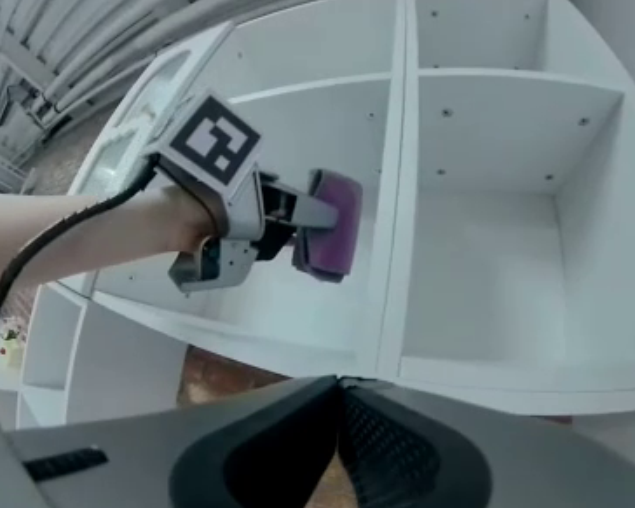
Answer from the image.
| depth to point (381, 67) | 521mm |
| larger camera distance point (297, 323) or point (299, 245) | Point (297, 323) |
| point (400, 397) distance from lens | 86mm |
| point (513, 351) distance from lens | 334mm |
